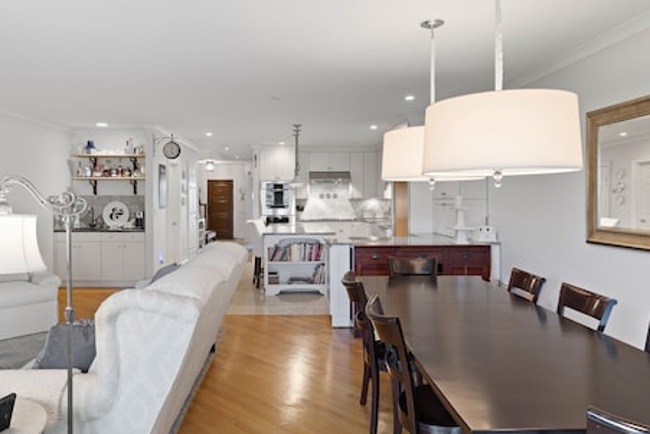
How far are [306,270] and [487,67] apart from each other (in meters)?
3.54

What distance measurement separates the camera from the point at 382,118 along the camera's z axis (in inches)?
246

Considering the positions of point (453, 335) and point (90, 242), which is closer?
point (453, 335)

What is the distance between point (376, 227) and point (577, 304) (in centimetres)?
621

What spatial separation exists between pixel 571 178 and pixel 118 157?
242 inches

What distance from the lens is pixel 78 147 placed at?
22.7 feet

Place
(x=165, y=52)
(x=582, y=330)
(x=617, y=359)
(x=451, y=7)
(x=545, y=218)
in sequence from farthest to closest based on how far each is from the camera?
(x=545, y=218) → (x=165, y=52) → (x=451, y=7) → (x=582, y=330) → (x=617, y=359)

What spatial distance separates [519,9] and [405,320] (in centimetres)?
191

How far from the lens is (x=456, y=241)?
4853 millimetres

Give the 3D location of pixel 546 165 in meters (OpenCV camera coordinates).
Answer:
(0.80, -0.19, 1.72)

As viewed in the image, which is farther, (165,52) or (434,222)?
(434,222)

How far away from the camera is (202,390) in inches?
128

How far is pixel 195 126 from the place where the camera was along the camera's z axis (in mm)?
6712

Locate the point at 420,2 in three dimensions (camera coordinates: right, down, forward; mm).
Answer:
(523, -1195, 2547)

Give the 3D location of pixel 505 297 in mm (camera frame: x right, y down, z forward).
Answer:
(1085, 485, 2898)

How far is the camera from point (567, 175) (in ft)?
12.5

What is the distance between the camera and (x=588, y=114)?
3517mm

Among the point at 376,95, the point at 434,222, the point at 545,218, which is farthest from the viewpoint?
the point at 434,222

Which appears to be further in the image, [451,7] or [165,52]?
[165,52]

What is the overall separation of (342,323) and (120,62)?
3.25m

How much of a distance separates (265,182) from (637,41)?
6.79m

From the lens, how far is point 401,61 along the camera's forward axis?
365 cm

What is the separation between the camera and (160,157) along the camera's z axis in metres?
7.02
